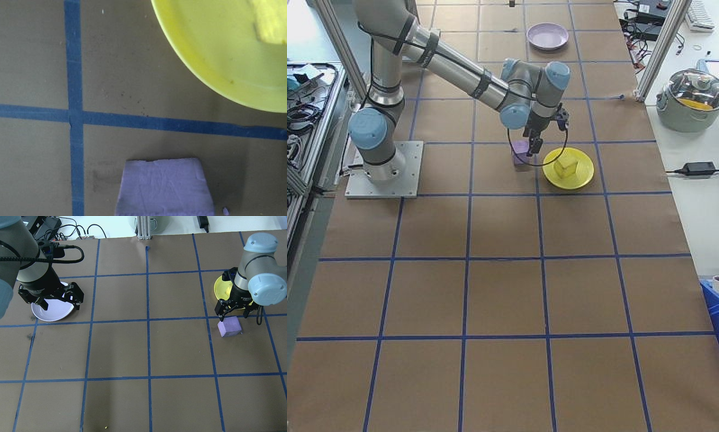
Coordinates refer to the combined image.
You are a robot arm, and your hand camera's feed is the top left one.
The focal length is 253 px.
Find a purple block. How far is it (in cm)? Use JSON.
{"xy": [166, 213], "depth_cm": 14.1}
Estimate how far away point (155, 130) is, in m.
0.189
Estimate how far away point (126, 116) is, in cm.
18.5
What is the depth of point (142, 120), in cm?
18.6
